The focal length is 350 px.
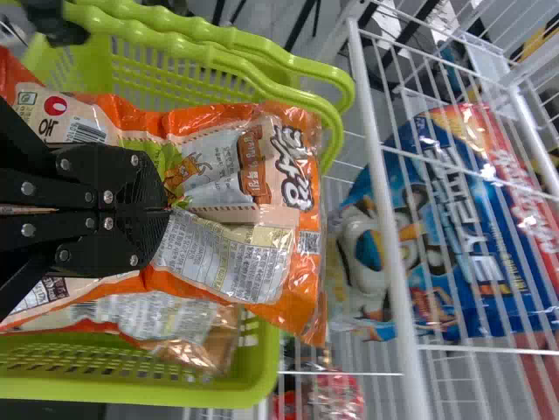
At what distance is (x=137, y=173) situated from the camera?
153 millimetres

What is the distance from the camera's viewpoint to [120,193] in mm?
153

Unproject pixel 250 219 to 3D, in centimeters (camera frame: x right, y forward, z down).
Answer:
(-1.7, 17.5, 0.6)

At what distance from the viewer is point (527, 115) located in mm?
423

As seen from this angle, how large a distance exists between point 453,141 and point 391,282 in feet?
0.81

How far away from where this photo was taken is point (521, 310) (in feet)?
1.06

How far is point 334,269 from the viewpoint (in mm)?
482

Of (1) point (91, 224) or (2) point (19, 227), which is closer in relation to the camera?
(2) point (19, 227)

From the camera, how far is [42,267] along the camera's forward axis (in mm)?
113

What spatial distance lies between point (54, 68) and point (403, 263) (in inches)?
16.92

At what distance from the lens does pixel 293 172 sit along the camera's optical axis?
0.618ft

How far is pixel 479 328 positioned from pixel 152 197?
0.34 meters

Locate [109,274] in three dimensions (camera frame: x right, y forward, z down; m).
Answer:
(-0.071, 0.140, 0.027)

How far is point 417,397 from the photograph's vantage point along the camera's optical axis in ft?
0.65

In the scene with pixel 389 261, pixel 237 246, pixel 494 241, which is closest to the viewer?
pixel 237 246

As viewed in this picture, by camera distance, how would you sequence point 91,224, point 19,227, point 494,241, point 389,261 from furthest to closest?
point 494,241 → point 389,261 → point 91,224 → point 19,227

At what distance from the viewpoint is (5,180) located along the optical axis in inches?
3.72

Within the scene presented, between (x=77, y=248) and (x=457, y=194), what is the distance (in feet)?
1.23

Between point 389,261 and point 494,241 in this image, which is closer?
point 389,261

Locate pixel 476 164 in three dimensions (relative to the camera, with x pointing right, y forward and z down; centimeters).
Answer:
(21.7, 38.5, -4.9)

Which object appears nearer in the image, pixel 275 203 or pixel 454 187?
pixel 275 203

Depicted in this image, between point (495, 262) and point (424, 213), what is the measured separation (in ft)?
0.29

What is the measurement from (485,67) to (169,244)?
1.81 metres
